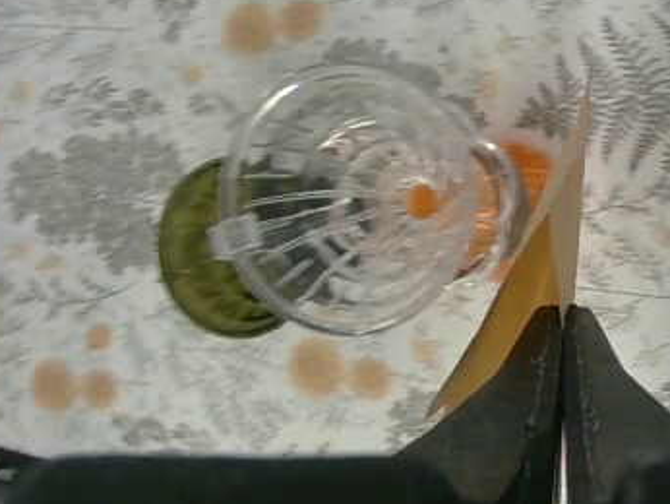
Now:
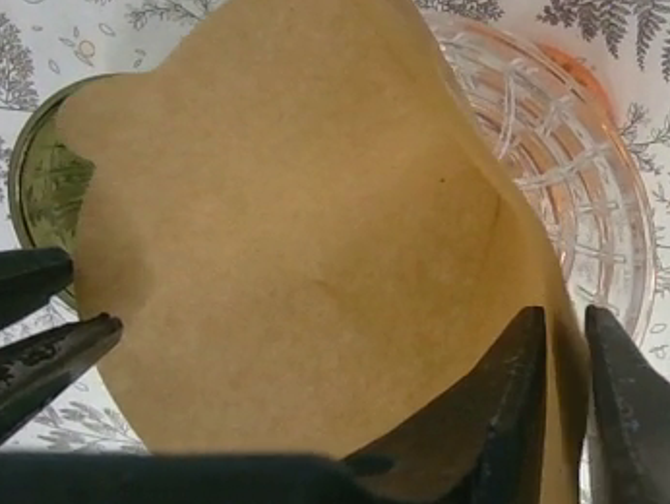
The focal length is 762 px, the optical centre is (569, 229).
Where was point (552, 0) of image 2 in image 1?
[523, 113]
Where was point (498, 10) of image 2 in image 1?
[487, 121]
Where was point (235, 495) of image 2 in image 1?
on the gripper
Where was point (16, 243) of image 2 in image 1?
[158, 299]
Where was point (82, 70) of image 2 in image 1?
hidden
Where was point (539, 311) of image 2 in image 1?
on the gripper
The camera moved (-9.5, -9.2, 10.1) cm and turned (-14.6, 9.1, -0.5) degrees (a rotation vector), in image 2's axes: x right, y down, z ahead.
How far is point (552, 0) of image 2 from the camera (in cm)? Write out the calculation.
In image 1: (523, 113)
Lens distortion: small
Corrected for the turn = (523, 113) rotated by (14.6, -9.1, 0.5) degrees = (392, -105)
Shift in x = 392 - 552 = -160 px
Pixels from centre = 392 - 569 = -177 px
Depth = (focal length * move right - pixels from centre * move ahead) / shift = (762 * (-9.5) - (-177) * 10.1) / (-160) = (-7239 - (-1787.7)) / (-160) = -5451.3 / (-160) = 34.1 cm
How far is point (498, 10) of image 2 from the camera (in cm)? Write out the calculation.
In image 1: (487, 121)
Lens distortion: small
Corrected for the turn = (487, 121) rotated by (14.6, -9.1, 0.5) degrees = (352, -98)
Shift in x = 352 - 498 = -146 px
Pixels from centre = 352 - 569 = -217 px
Depth = (focal length * move right - pixels from centre * move ahead) / shift = (762 * (-9.5) - (-217) * 10.1) / (-146) = (-7239 - (-2191.7)) / (-146) = -5047.3 / (-146) = 34.6 cm
